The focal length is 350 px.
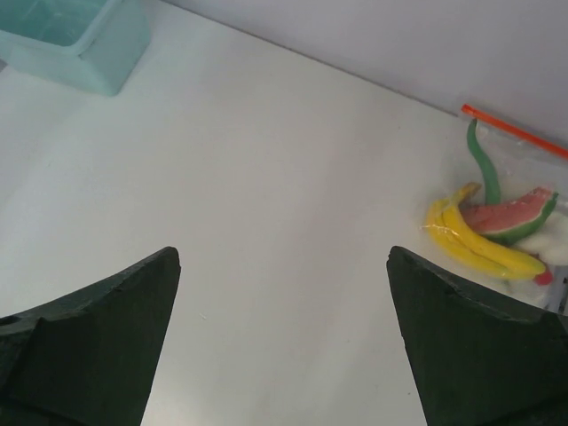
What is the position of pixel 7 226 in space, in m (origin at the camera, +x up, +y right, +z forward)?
(-0.024, -0.486, 0.597)

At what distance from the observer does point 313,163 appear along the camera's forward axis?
61.7 centimetres

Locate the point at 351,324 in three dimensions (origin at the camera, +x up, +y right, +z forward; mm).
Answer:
(-168, 98, 522)

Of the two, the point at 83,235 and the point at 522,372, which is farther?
the point at 83,235

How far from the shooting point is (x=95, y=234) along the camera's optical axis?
58.6 centimetres

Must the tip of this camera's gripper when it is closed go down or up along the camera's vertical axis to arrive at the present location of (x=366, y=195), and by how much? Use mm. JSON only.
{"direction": "up", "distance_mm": 46}

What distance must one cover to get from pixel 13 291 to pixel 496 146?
819mm

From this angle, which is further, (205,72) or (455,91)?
(205,72)

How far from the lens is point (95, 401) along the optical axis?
8.3 centimetres

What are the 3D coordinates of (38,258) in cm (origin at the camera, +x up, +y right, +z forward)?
(-7.7, -41.6, 57.5)

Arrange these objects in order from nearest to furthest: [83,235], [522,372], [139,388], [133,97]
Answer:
1. [522,372]
2. [139,388]
3. [83,235]
4. [133,97]

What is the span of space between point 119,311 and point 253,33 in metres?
0.759

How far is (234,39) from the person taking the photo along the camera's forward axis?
0.724 metres

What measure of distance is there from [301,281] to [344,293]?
0.229ft

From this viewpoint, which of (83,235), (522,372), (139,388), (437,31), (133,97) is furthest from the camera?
(133,97)

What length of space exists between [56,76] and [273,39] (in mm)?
437

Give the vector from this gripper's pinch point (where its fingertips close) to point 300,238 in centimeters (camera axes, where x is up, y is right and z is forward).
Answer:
(-2.5, 2.4, 42.1)

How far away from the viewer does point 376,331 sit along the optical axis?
0.517 meters

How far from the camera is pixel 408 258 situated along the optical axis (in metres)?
0.125

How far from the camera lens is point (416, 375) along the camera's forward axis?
11.8cm

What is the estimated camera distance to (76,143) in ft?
2.132

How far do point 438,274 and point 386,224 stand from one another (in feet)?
1.580

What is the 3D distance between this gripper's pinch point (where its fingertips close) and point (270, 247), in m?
0.420

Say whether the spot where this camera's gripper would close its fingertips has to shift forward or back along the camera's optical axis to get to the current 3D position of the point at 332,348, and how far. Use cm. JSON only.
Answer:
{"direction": "forward", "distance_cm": 36.2}

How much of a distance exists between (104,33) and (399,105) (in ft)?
1.765

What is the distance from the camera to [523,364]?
6.5 cm

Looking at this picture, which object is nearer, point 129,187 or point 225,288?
point 225,288
